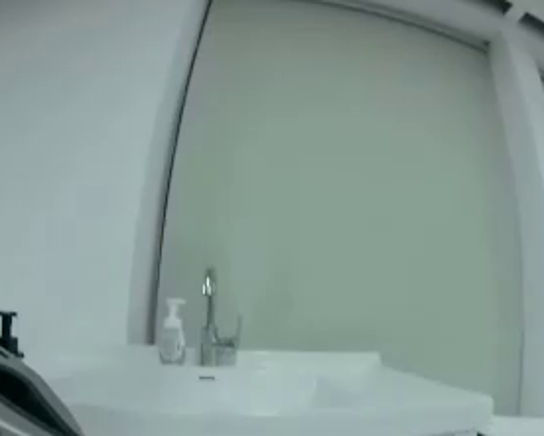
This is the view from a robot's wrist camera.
**Question:** Could you figure out which of pixel [410, 60] and the sink at pixel [257, 389] is farther away? Answer in a sentence.
**Answer:** Between the sink at pixel [257, 389] and pixel [410, 60], the one that lies farther from the camera is pixel [410, 60].

**Question:** How far back from the lens is pixel [470, 243]? In centimeters, please. Answer in a sentence.
**Answer:** Pixel [470, 243] appears at a camera distance of 111.6 centimeters.

**Question:** How much farther into the scene does pixel [497, 99] lie than pixel [525, 210]? In centimeters, please. Answer in a sentence.
**Answer:** The difference in camera distance, pixel [497, 99] minus pixel [525, 210], is 25.2 centimeters.

**Question:** In this picture, how far from the camera is pixel [436, 290]? In centimeters, please. Answer in a sentence.
**Answer:** Measured from the camera, pixel [436, 290] is 103.5 centimeters away.

**Question:** Quick one: depth of pixel [249, 192]? In centimeters, please. Answer in a sentence.
**Answer:** Pixel [249, 192] lies at roughly 111.3 centimeters from the camera.

**Question:** dist pixel [525, 210] to pixel [249, 192]? In centimeters, please. Answer in a sentence.
**Answer:** The segment joining pixel [525, 210] and pixel [249, 192] has a length of 125.0 centimeters.

**Question:** How far is it from pixel [440, 255] over to the sink at pixel [257, 389]? In centimeters, please. Answer in a sentence.
**Answer:** Measured point to point, pixel [440, 255] and the sink at pixel [257, 389] are 88.8 centimeters apart.

**Question:** Pixel [440, 255] is how far from the camera? In centimeters, please. Answer in a sentence.
**Answer:** Along the camera's viewing axis, pixel [440, 255] is 108.6 centimeters out.

